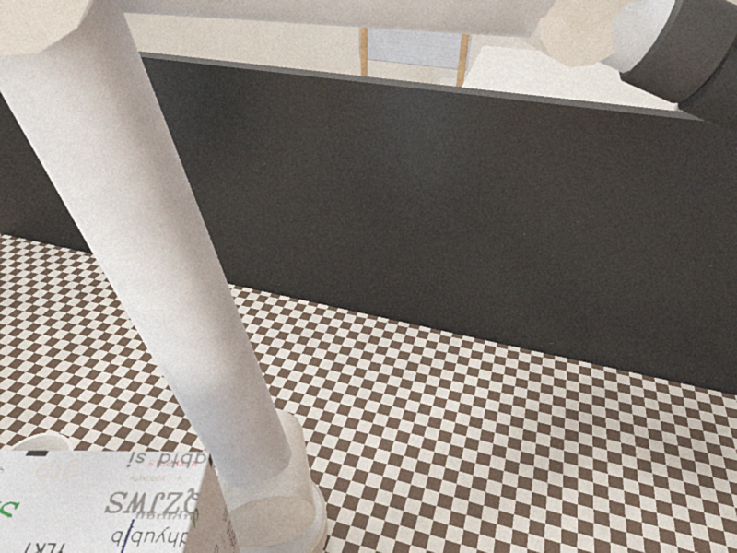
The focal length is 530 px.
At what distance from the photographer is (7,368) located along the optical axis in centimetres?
72.2

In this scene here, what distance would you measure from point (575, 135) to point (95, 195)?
477 mm

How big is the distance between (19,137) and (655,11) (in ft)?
2.811

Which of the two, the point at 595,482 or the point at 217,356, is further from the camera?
the point at 595,482

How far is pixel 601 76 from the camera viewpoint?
1717 mm

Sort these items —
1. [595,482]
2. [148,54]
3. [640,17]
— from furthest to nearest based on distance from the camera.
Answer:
[148,54]
[595,482]
[640,17]

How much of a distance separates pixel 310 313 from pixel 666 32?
1.888ft

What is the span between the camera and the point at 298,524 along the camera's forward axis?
0.466 metres

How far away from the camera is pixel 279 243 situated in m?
0.784

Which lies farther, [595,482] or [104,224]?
[595,482]

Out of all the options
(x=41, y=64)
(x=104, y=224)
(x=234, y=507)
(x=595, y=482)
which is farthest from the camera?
(x=595, y=482)

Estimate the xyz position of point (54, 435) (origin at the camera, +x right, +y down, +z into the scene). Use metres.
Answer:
(-0.310, 0.157, 0.528)

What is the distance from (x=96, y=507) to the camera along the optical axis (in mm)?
268

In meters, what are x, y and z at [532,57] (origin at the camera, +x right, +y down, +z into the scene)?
(0.573, -0.767, 1.874)

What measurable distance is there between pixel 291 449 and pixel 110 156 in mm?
312

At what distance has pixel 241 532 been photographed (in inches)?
17.78

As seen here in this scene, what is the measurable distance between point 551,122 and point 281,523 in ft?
1.544

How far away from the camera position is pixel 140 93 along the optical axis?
251mm

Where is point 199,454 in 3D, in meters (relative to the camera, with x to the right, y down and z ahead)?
(-0.092, 0.097, 0.292)

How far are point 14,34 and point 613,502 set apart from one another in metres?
0.643

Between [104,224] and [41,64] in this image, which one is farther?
[104,224]

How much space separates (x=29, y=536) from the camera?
0.841 feet

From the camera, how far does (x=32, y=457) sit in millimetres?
290
